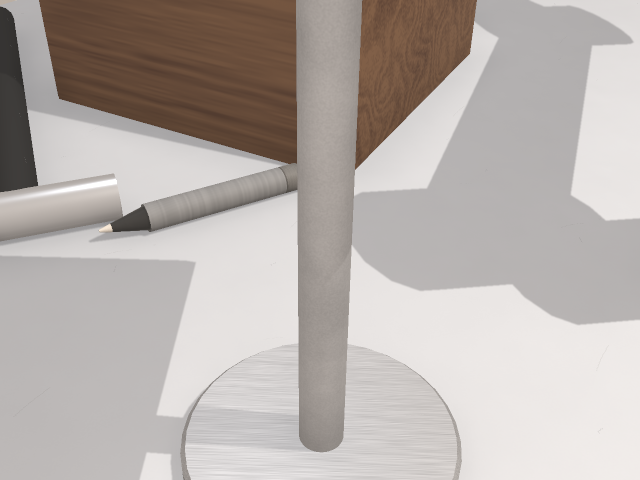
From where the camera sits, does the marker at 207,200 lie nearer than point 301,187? no
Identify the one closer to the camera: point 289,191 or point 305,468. point 305,468
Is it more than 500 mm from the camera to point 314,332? no
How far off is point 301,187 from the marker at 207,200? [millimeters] approx. 214 mm
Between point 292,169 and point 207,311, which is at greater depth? point 292,169
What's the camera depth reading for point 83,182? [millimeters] approx. 436 mm
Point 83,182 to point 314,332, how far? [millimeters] approx. 220 mm
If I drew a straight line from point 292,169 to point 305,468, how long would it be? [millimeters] approx. 214 mm
